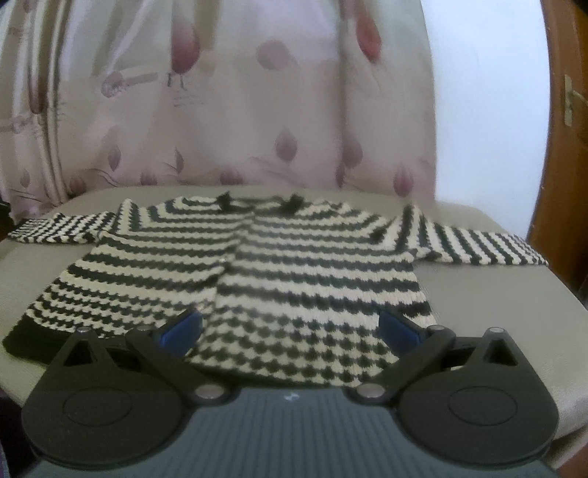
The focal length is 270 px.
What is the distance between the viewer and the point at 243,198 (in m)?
0.579

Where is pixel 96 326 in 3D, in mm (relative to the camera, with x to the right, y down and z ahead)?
(-199, 84, 223)

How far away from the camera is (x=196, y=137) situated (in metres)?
0.630

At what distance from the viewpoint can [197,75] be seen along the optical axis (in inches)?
20.99

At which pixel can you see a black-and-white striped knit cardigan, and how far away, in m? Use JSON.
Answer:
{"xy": [294, 264], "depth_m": 0.347}

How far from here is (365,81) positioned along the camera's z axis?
0.527 meters

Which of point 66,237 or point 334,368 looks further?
point 66,237

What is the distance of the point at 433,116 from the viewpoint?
571 millimetres

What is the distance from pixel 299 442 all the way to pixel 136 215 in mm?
552

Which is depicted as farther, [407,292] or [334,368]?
[407,292]

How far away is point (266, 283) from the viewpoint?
12.24 inches

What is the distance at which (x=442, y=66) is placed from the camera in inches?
20.27

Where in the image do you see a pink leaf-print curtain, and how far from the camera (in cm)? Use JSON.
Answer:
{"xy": [238, 102], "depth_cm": 59.8}

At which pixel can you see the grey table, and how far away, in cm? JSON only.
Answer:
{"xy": [496, 294], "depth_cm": 30.2}

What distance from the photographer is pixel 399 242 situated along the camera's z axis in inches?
15.86

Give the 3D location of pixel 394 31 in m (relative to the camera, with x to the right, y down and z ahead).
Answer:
(0.247, -0.509, 0.477)

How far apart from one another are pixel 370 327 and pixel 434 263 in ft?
0.635

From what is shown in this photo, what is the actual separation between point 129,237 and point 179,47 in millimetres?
452

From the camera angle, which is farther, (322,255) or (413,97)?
(413,97)

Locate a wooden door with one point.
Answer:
[566, 128]

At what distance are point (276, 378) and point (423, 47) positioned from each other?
2.405ft
